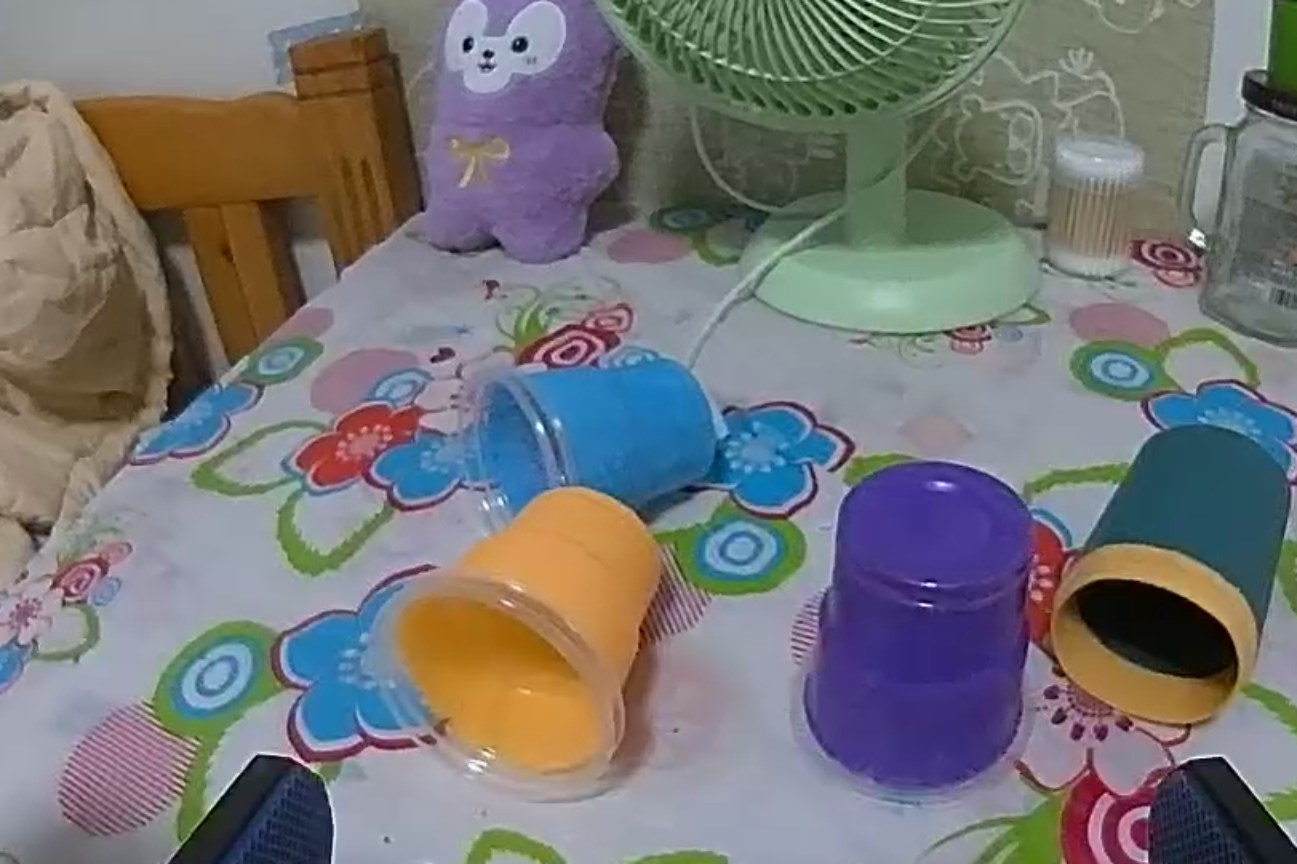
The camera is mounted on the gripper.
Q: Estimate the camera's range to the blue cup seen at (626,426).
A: It's about 35.5cm away.
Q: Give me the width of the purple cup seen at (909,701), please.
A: Around 5.7cm across.
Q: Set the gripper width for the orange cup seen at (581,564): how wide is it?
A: Around 7.0cm, I'd say.
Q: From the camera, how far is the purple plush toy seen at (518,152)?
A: Roughly 57.1cm from the viewpoint.
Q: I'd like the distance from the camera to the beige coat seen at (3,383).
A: 67.0cm or so.
